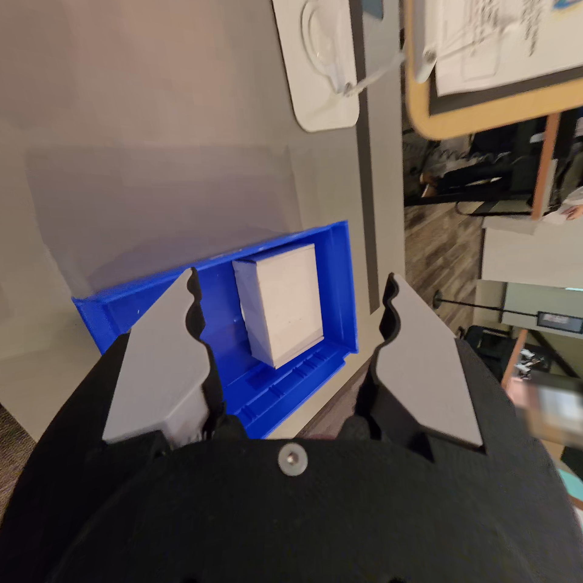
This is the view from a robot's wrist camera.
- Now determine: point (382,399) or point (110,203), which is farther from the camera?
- point (110,203)
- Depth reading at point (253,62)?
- 31.0 centimetres
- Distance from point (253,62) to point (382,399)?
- 40.9 centimetres
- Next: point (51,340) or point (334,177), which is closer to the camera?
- point (51,340)
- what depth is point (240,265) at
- 31.8 centimetres
